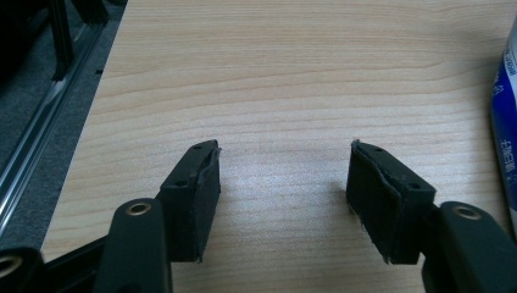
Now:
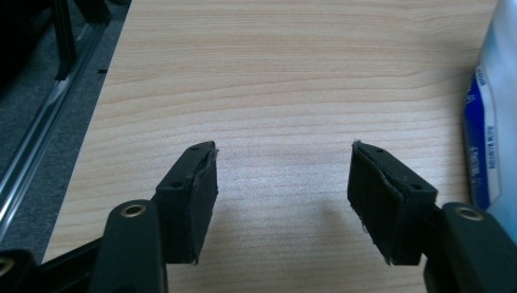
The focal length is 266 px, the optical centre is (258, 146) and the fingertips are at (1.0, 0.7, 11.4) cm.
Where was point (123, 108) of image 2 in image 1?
[123, 101]
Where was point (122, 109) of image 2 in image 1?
[122, 102]
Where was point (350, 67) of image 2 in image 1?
[365, 59]
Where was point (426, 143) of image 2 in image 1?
[451, 138]
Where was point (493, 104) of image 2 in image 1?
out of view
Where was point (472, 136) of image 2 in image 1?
[503, 129]
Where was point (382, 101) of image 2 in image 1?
[401, 94]
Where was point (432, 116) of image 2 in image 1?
[455, 109]
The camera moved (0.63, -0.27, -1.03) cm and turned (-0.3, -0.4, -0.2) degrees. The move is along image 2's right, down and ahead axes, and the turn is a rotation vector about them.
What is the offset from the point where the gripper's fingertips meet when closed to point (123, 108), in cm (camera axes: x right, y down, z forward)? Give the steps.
Same point in image 1: (123, 101)
Lens distortion: small
With the camera's turn undone = (123, 101) rotated by (0.3, 0.4, 0.2) degrees = (125, 99)
Parallax in y = 99 − 108 = -9 px, too small to triangulate
Depth by eye ≈ 14.4 cm
Right of the camera = (x − centre x) × depth ÷ focal length = (123 − 258) × 14.4 ÷ 266 = -7.3 cm
Down from the camera = (y − centre y) × depth ÷ focal length = (108 − 146) × 14.4 ÷ 266 = -2.1 cm
From the fingertips = (right, down, depth) − fingertips = (-7.3, -2.1, 14.4) − (1.0, 0.7, 11.4) = (-8.3, -2.8, 3.0) cm
Is that point where the fingertips would close? no
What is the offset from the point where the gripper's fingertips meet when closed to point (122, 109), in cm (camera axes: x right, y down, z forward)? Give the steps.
Same point in image 1: (122, 102)
Lens distortion: small
With the camera's turn undone = (122, 102) rotated by (0.3, 0.4, 0.2) degrees = (124, 100)
Parallax in y = 100 − 109 = -9 px, too small to triangulate
Depth by eye ≈ 14.4 cm
Right of the camera = (x − centre x) × depth ÷ focal length = (122 − 258) × 14.4 ÷ 266 = -7.4 cm
Down from the camera = (y − centre y) × depth ÷ focal length = (109 − 146) × 14.4 ÷ 266 = -2.0 cm
From the fingertips = (right, down, depth) − fingertips = (-7.4, -2.0, 14.4) − (1.0, 0.7, 11.4) = (-8.4, -2.7, 3.0) cm
Is that point where the fingertips would close? no
